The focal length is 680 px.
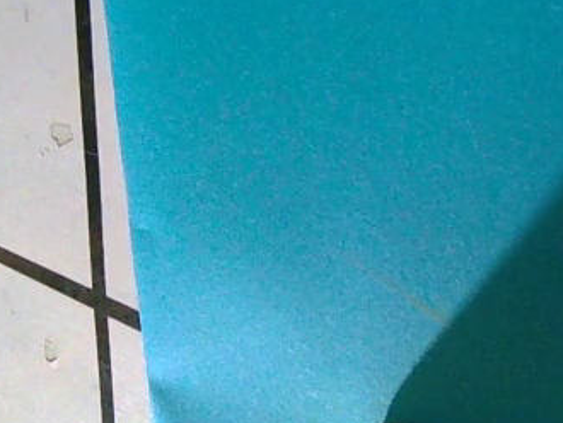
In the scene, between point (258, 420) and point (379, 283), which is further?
point (258, 420)

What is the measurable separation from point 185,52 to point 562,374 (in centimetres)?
6.6

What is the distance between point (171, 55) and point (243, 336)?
0.043 m

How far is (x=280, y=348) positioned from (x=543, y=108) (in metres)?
0.052

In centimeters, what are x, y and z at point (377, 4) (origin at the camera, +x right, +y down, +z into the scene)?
(1.1, -2.4, 7.7)

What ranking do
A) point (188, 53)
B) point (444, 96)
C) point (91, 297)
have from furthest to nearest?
point (91, 297) → point (188, 53) → point (444, 96)

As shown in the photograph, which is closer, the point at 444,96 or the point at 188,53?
the point at 444,96

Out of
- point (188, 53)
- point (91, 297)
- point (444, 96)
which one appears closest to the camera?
point (444, 96)

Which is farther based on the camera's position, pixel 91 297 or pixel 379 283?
pixel 91 297

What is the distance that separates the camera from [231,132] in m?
0.096

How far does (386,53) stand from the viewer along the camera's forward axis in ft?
0.254

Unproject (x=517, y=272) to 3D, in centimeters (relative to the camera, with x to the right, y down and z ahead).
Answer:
(2.6, 0.7, 7.3)

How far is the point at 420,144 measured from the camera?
7.7cm

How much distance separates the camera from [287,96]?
88mm

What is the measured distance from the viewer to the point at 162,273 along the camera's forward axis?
0.113 metres

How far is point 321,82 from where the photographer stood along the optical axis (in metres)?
0.084

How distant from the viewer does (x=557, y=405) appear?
2.88 inches

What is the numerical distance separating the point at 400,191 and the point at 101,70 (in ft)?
0.187

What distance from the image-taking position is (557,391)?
0.239ft

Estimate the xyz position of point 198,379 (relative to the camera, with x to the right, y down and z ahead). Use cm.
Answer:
(-1.3, 2.8, 11.3)

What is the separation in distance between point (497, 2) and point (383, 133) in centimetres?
2.0

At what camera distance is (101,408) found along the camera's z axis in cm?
13.8
